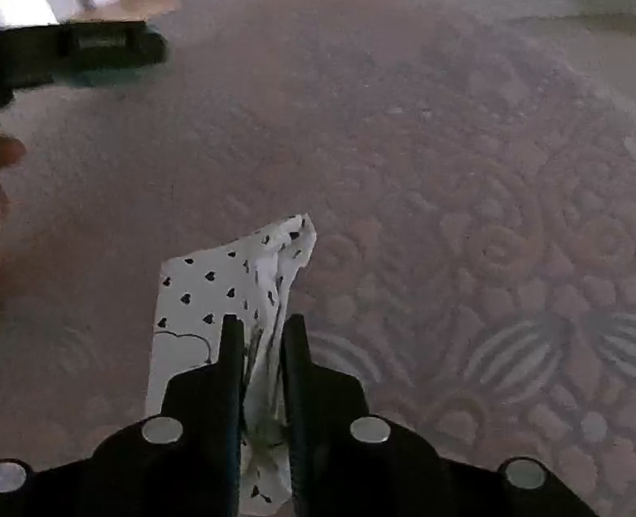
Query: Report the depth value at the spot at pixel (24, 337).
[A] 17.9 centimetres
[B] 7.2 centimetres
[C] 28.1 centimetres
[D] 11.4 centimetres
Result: A
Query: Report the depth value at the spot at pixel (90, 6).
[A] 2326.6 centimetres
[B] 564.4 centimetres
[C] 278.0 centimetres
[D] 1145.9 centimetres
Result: C
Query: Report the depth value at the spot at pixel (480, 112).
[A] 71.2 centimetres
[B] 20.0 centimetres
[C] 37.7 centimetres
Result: B
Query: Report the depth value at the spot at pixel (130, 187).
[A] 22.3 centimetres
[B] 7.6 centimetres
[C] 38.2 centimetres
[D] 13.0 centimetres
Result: A
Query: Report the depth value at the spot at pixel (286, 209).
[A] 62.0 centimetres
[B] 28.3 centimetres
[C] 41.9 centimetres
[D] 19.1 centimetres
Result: D
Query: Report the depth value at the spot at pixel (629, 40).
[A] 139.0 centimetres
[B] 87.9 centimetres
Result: A
